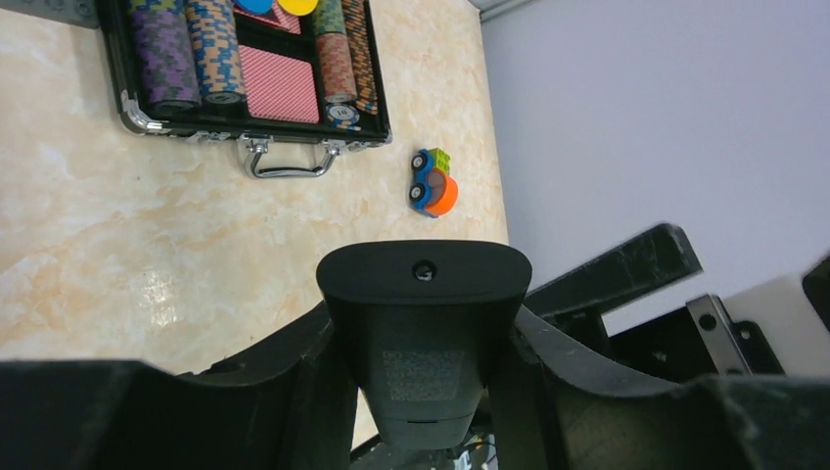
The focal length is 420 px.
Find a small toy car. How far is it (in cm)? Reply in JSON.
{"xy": [434, 190], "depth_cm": 60.7}
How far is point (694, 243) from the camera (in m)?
0.755
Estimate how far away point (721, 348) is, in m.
0.150
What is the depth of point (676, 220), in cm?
76.9
